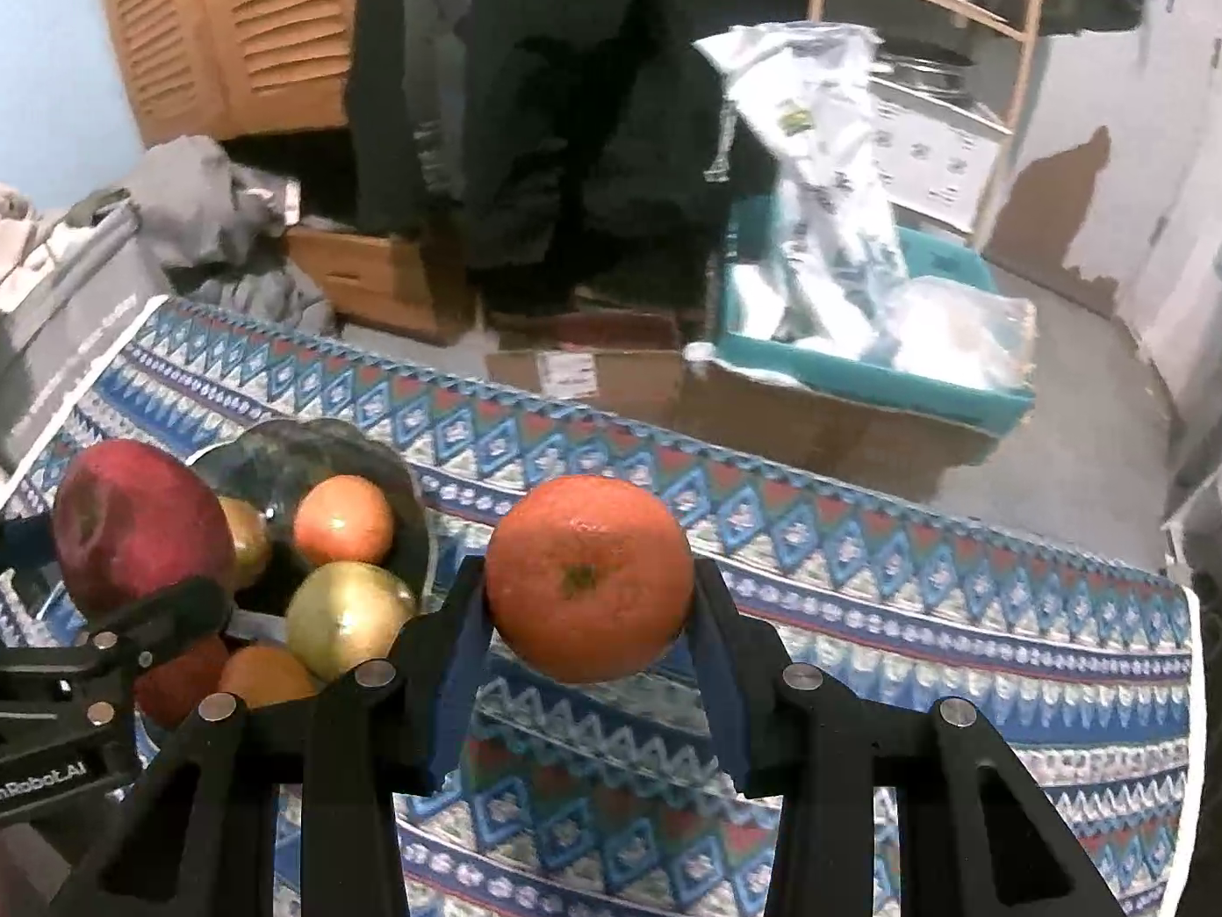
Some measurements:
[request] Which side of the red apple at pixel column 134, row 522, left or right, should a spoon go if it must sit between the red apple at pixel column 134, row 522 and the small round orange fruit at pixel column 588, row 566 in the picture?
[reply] right
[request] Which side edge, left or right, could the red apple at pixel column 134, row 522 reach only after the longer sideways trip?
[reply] right
